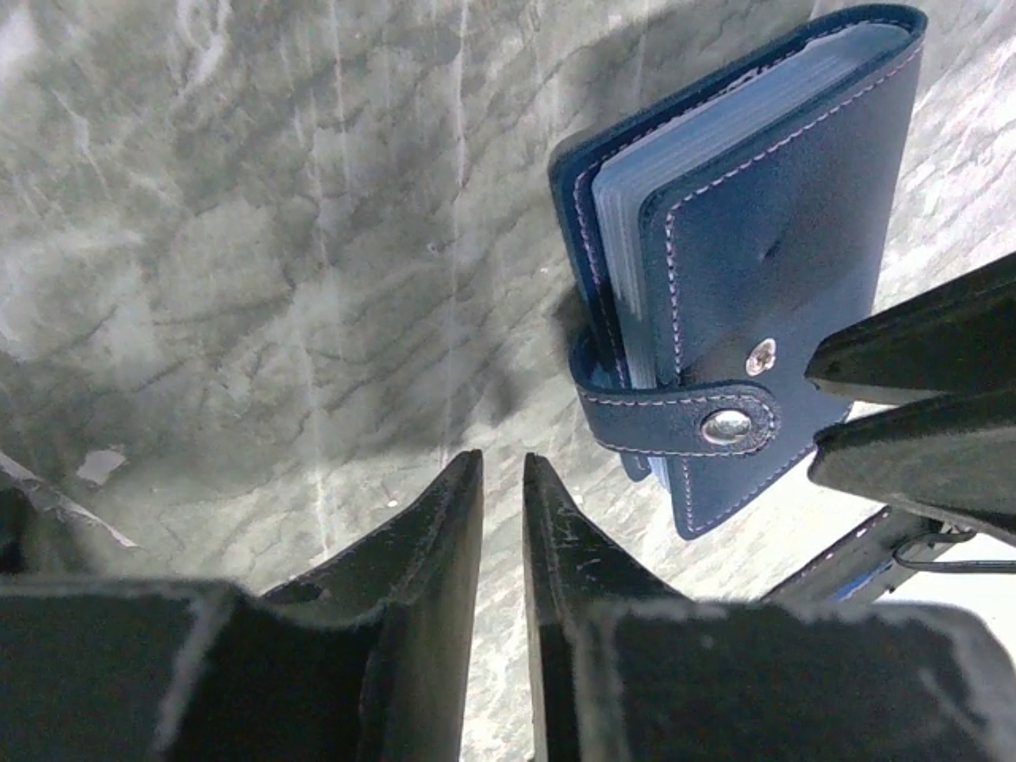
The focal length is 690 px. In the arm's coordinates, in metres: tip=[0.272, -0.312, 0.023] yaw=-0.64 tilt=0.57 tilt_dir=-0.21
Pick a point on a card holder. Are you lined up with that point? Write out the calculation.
Card holder: pixel (726, 194)
Spot straight below the gripper: (477, 433)
Gap right in the image ≈ 0.033 m
Gap up in the image ≈ 0.062 m
Image right, in the arm's axes = (cos(yaw), sin(yaw)) = (cos(-0.64), sin(-0.64)) = (0.802, -0.597)
Image up, in the arm's axes = (-sin(yaw), cos(yaw)) = (0.597, 0.802)
Move = gap right × image right + gap up × image up = 0.033 × (0.802, -0.597) + 0.062 × (0.597, 0.802) = (0.063, 0.030) m
Target = tip + move = (0.272, -0.312) + (0.063, 0.030) = (0.335, -0.282) m
Distance to move = √(0.063² + 0.030²) = 0.070 m
Lined up (within 0.02 m)? 0.070 ≥ 0.02, so no
